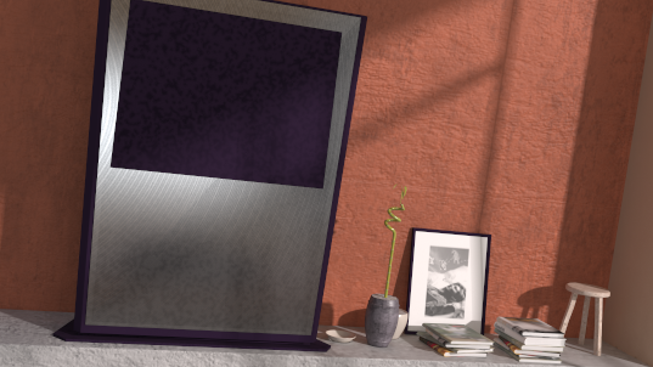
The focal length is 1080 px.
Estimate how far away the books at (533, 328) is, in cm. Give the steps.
Edge pixels: (495, 327), (561, 331)
Physical size ≈ 34.3 cm
Apparent size = √((561 - 495)² + (331 - 327)²) = 66 px
Distance = focal length × physical size / apparent size = 1080 × 34.3 / 66 = 561.3 cm
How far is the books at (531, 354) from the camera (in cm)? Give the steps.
Edge pixels: (493, 345), (561, 361)
Physical size ≈ 36.1 cm
Apparent size = √((561 - 493)² + (361 - 345)²) = 70 px
Distance = focal length × physical size / apparent size = 1080 × 36.1 / 70 = 557.0 cm
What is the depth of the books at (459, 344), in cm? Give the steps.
Edge pixels: (416, 334), (491, 348)
Physical size ≈ 38.6 cm
Apparent size = √((491 - 416)² + (348 - 334)²) = 76 px
Distance = focal length × physical size / apparent size = 1080 × 38.6 / 76 = 548.5 cm
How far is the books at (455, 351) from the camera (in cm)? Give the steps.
Edge pixels: (419, 339), (487, 354)
Physical size ≈ 35.5 cm
Apparent size = √((487 - 419)² + (354 - 339)²) = 70 px
Distance = focal length × physical size / apparent size = 1080 × 35.5 / 70 = 547.7 cm
